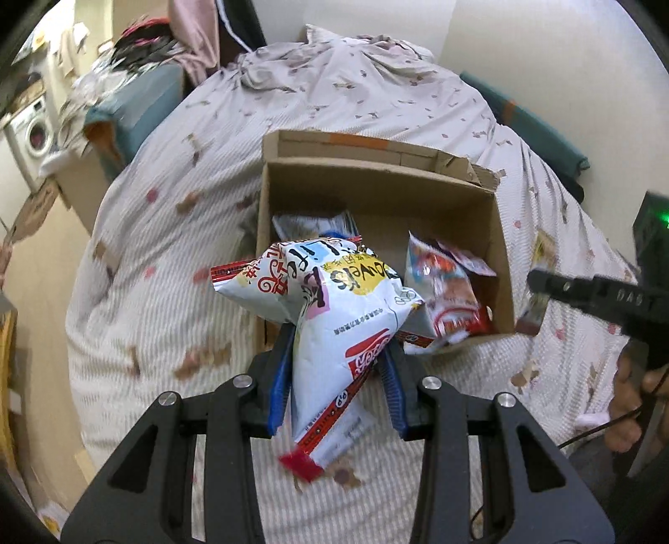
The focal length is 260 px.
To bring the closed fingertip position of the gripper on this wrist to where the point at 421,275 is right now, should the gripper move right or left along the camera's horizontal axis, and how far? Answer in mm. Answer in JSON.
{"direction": "right", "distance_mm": 80}

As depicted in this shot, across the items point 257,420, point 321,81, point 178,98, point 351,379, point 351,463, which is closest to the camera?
point 257,420

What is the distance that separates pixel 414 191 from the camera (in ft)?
0.96

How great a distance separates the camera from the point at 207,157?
414mm

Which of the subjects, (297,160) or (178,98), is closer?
(297,160)

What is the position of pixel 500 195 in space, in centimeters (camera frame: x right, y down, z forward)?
(38.6, -17.2, 49.9)

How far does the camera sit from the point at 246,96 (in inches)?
27.50

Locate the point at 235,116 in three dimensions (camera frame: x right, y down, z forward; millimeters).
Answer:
(-276, -415, 580)

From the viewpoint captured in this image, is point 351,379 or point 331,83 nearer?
point 351,379

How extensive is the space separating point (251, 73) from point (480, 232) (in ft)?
3.20

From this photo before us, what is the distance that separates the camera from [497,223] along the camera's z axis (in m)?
0.28

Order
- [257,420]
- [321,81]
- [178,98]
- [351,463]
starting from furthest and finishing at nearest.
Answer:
[321,81]
[178,98]
[351,463]
[257,420]

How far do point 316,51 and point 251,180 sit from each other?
0.93 m

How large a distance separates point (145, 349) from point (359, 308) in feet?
0.97

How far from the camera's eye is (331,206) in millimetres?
324

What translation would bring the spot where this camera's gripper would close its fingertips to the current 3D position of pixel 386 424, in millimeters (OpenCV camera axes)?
(56, 136, 111)

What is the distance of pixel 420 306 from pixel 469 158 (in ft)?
2.08

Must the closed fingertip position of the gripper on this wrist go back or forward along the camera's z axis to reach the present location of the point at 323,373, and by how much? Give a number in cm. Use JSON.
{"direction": "back", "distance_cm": 4.7}

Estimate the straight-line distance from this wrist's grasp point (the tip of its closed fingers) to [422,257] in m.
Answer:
0.14

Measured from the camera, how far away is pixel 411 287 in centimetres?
23.6

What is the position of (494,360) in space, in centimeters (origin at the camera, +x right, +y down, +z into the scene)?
(22.1, 12.8, 29.4)

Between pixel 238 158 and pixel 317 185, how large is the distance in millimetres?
236

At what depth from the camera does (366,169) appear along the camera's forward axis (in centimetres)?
25.0

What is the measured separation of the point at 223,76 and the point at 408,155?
77.3 centimetres

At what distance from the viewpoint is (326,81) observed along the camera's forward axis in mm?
781

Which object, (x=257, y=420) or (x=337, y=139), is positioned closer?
(x=257, y=420)

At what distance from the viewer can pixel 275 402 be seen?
70 mm
